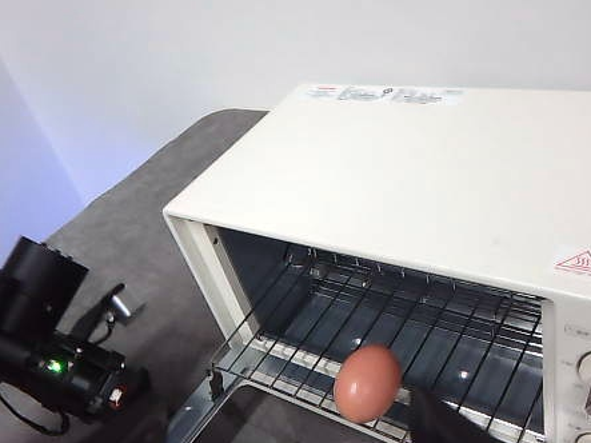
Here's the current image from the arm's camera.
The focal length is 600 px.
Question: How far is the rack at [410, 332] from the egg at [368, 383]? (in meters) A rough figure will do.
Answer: Approx. 0.12 meters

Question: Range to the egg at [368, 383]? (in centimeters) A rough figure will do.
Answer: Approx. 44 centimeters

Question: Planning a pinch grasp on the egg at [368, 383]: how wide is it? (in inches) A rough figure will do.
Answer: Approx. 2 inches

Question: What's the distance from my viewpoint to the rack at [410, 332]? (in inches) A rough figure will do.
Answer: Approx. 21 inches

